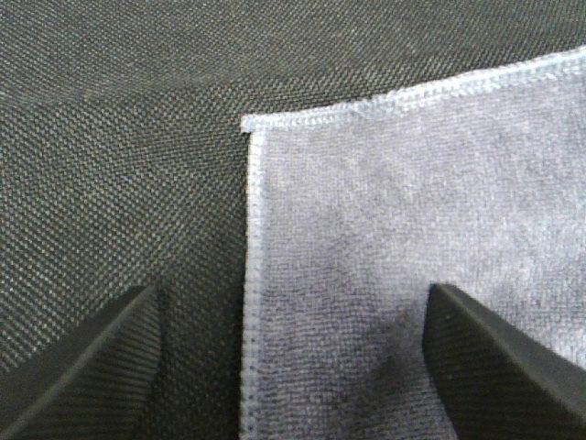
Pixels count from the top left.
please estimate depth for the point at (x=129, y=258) The camera is 13 cm from the point at (x=129, y=258).
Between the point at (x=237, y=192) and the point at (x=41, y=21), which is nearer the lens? The point at (x=237, y=192), by the look of it.
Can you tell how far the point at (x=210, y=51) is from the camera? That's 16 cm.
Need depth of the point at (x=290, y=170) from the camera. Somewhere near 15 cm.
